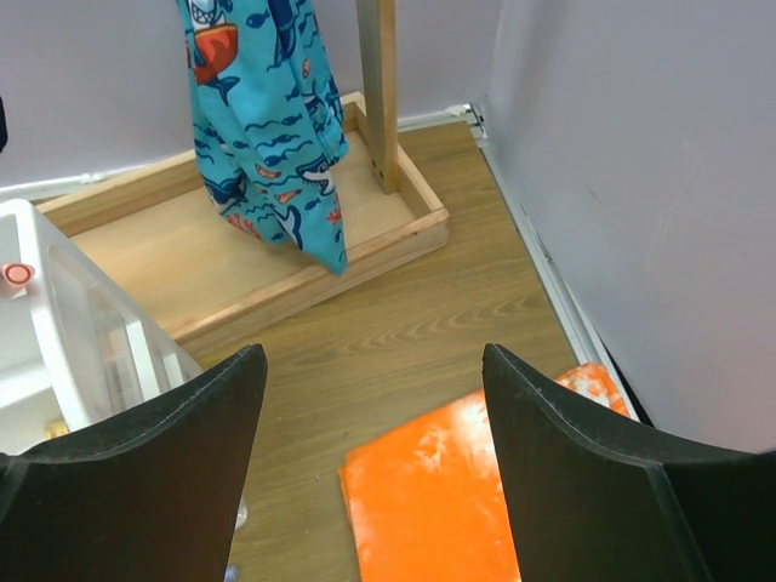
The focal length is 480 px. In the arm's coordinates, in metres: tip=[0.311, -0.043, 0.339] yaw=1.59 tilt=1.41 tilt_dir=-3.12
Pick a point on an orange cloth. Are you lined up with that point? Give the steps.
Orange cloth: pixel (421, 488)
Where the gripper would land, going straight down: (393, 495)
Gap right in the image ≈ 0.023 m
Gap up in the image ≈ 0.006 m
Image right, in the arm's axes = (cos(yaw), sin(yaw)) = (cos(1.59), sin(1.59)) = (-0.019, 1.000)
Image up, in the arm's axes = (-sin(yaw), cos(yaw)) = (-1.000, -0.019)
Move = gap right × image right + gap up × image up = 0.023 × (-0.019, 1.000) + 0.006 × (-1.000, -0.019) = (-0.006, 0.023) m
Goal = tip + move = (0.311, -0.043) + (-0.006, 0.023) = (0.305, -0.020) m
Distance to move = √((-0.006)² + 0.023²) = 0.024 m
Lined up (within 0.02 m)? 0.024 ≥ 0.02, so no
